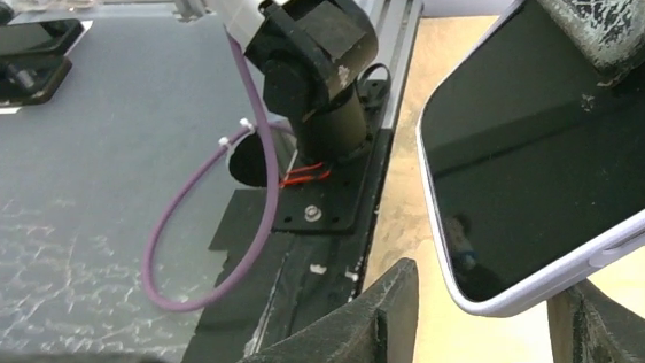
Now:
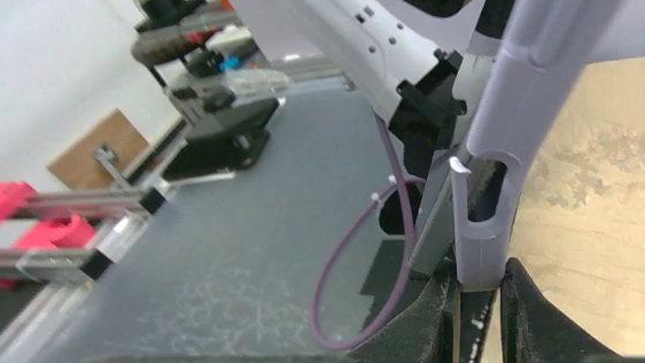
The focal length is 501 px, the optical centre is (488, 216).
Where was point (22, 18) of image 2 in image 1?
out of view
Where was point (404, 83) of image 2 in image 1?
[268, 1]
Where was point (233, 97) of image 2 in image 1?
[10, 12]
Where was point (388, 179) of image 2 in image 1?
[240, 123]
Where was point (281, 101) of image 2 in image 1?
[86, 25]
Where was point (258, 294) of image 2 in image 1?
[66, 255]
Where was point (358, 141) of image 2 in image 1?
[197, 79]
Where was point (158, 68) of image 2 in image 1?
out of view
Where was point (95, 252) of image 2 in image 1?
out of view
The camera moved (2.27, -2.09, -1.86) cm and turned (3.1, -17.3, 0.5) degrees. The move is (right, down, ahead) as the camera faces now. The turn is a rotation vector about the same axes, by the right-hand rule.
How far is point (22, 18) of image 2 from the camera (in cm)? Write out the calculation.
Same point in image 1: out of view, so can't triangulate
Estimated depth: about 216.6 cm
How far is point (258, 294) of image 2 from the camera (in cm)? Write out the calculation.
Same point in image 1: (66, 255)
Lens distortion: too large to triangulate
Estimated depth: about 50.5 cm
